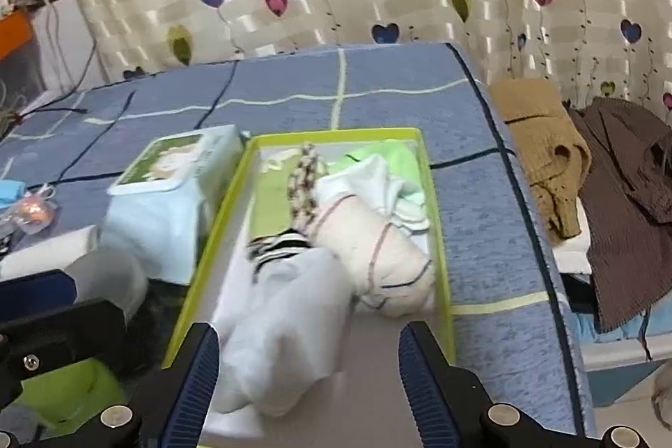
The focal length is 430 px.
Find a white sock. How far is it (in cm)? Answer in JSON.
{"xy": [285, 343], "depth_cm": 20.5}
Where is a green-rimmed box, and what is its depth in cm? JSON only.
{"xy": [351, 425], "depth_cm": 21.2}
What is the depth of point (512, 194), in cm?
31.2
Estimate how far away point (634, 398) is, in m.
0.73
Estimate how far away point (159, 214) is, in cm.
28.3
